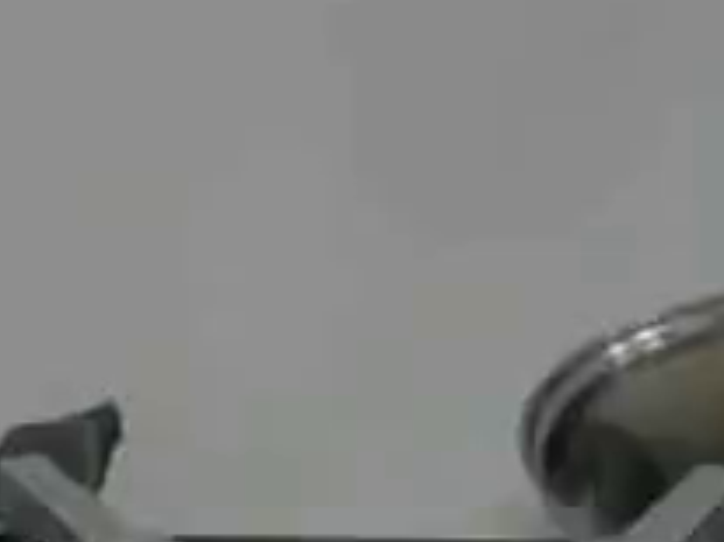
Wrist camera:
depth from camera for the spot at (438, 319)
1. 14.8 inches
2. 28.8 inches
2

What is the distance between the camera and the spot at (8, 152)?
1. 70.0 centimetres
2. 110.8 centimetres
1

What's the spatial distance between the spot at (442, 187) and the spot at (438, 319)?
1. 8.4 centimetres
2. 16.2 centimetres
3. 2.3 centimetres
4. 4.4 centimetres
1

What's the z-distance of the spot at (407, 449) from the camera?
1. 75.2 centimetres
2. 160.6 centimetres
1

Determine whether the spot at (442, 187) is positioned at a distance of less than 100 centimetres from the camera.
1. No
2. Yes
2

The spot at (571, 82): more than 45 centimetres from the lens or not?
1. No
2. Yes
2

